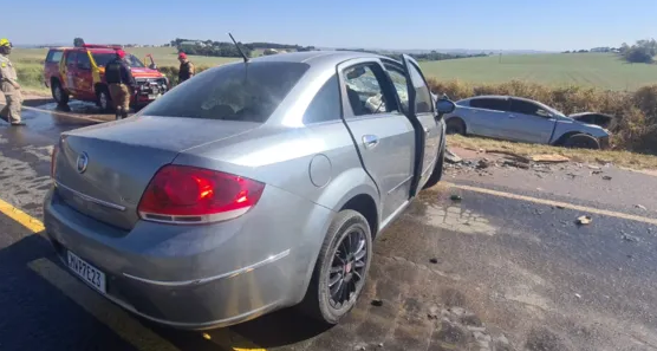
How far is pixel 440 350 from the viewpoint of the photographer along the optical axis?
2465 millimetres

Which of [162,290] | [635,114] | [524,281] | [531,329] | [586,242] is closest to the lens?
[162,290]

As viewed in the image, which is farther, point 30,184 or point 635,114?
point 635,114

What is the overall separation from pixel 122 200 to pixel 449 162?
574 cm

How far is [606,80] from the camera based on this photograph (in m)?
22.3

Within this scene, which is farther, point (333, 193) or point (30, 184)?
point (30, 184)

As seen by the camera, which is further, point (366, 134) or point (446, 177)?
point (446, 177)

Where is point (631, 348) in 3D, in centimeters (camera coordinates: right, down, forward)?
(173, 99, 266)

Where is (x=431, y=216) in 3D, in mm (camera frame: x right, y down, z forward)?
(1056, 421, 4493)

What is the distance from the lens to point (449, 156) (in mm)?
7076

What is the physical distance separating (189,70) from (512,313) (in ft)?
34.3

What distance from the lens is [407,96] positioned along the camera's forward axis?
3900mm

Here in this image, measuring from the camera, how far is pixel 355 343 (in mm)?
2458

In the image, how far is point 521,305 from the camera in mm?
2997

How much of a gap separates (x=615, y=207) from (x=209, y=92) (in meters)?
4.80

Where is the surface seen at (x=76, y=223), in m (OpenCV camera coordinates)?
(-1.35, 0.26, 2.10)

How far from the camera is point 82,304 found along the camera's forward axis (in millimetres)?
2567

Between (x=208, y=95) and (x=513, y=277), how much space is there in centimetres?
266

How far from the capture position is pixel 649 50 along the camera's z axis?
79.9 ft

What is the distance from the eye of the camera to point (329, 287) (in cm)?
250

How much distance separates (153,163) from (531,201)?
4.59 metres

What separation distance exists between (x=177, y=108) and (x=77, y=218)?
3.11 feet

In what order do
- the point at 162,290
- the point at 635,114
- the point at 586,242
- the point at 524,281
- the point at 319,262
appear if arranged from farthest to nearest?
the point at 635,114, the point at 586,242, the point at 524,281, the point at 319,262, the point at 162,290
